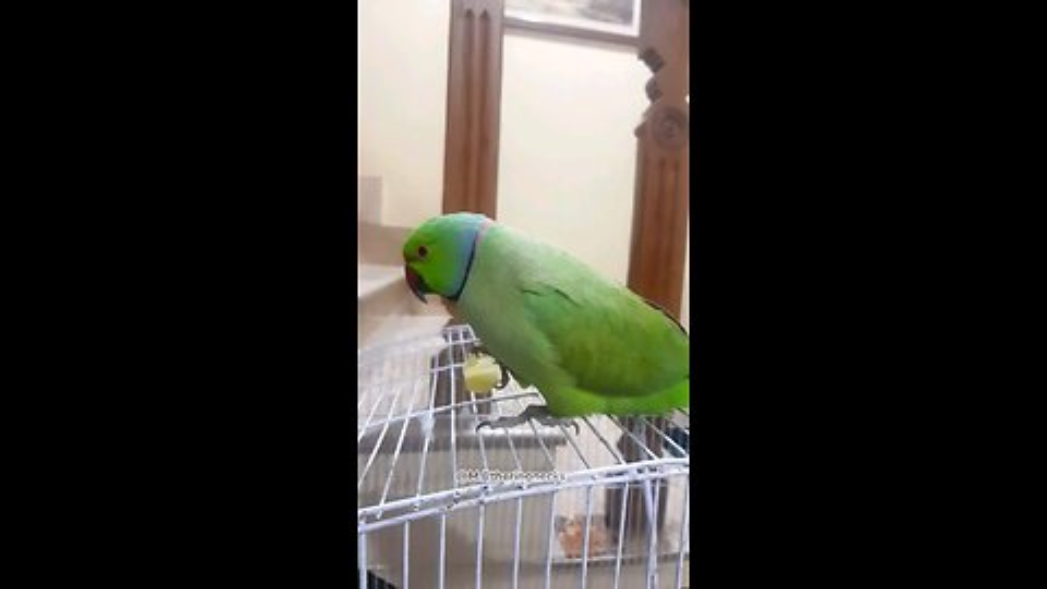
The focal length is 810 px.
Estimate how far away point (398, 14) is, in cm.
42.4
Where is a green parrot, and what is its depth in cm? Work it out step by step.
Location: (550, 321)
Endpoints: (411, 234), (688, 404)
Apparent span = √((688 - 411)² + (404 - 234)²) = 325 px
True span ≈ 18.5 cm
Distance = focal length × true span / apparent span = 810 × 18.5 / 325 = 46.1 cm
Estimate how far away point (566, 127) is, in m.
0.464
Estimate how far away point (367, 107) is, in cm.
42.2
